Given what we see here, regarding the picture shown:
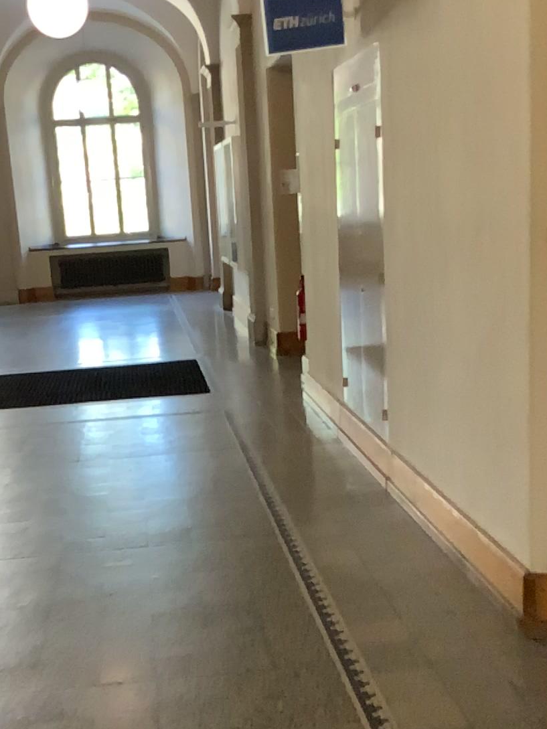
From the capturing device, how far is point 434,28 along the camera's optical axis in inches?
169

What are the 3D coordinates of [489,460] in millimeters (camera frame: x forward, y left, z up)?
(3991, -808, -361)

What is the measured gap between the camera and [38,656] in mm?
3614

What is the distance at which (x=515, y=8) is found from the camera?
338 cm

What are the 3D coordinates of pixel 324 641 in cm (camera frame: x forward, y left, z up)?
(366, -18, -97)

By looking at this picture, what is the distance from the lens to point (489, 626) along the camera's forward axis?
3.73 m

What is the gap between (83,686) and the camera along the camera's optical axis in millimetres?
3373

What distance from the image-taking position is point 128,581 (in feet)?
14.2

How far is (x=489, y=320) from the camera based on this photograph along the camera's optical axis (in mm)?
3860

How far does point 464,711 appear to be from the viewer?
3.11m

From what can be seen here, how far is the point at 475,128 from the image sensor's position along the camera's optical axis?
3.88 meters
